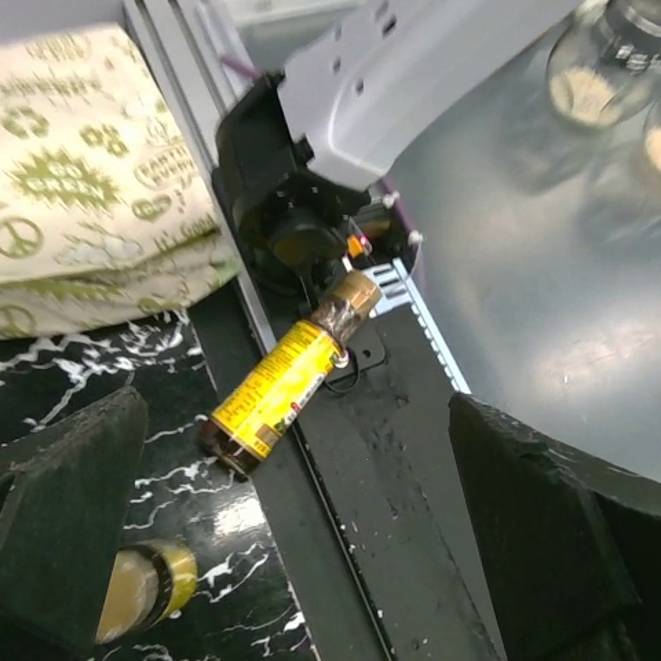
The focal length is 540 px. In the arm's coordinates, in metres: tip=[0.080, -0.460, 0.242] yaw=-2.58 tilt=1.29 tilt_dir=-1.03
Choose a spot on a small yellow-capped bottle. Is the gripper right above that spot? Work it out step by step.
Small yellow-capped bottle: pixel (148, 590)
Spot straight below the gripper: (267, 504)
Gap right in the image ≈ -0.049 m
Gap up in the image ≈ -0.050 m
Image right, in the arm's axes = (cos(yaw), sin(yaw)) = (cos(-2.58), sin(-2.58)) = (-0.846, -0.533)
Image up, in the arm's axes = (-sin(yaw), cos(yaw)) = (0.533, -0.846)
Move = gap right × image right + gap up × image up = -0.049 × (-0.846, -0.533) + (-0.050) × (0.533, -0.846) = (0.015, 0.068) m
Goal = tip + move = (0.080, -0.460) + (0.015, 0.068) = (0.095, -0.392) m
Length of the move = √(0.015² + 0.068²) = 0.070 m
Lined up (within 0.02 m)? 0.070 ≥ 0.02, so no
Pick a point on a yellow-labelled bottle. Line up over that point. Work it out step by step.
Yellow-labelled bottle: pixel (285, 386)
Spot straight below the gripper: (267, 504)
Gap right in the image ≈ 0.006 m
Gap up in the image ≈ 0.066 m
Image right, in the arm's axes = (cos(yaw), sin(yaw)) = (cos(-2.58), sin(-2.58)) = (-0.846, -0.533)
Image up, in the arm's axes = (-sin(yaw), cos(yaw)) = (0.533, -0.846)
Move = gap right × image right + gap up × image up = 0.006 × (-0.846, -0.533) + 0.066 × (0.533, -0.846) = (0.030, -0.059) m
Goal = tip + move = (0.080, -0.460) + (0.030, -0.059) = (0.110, -0.519) m
Length of the move = √(0.030² + (-0.059)²) = 0.066 m
Already lined up (within 0.02 m)? 0.066 ≥ 0.02, so no
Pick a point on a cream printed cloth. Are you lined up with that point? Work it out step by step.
Cream printed cloth: pixel (44, 234)
Spot straight below the gripper: (267, 504)
Gap right in the image ≈ -0.162 m
Gap up in the image ≈ 0.166 m
Image right, in the arm's axes = (cos(yaw), sin(yaw)) = (cos(-2.58), sin(-2.58)) = (-0.846, -0.533)
Image up, in the arm's axes = (-sin(yaw), cos(yaw)) = (0.533, -0.846)
Move = gap right × image right + gap up × image up = -0.162 × (-0.846, -0.533) + 0.166 × (0.533, -0.846) = (0.226, -0.054) m
Goal = tip + move = (0.080, -0.460) + (0.226, -0.054) = (0.306, -0.514) m
Length of the move = √(0.226² + (-0.054)²) = 0.232 m
Lined up (within 0.02 m)? 0.232 ≥ 0.02, so no
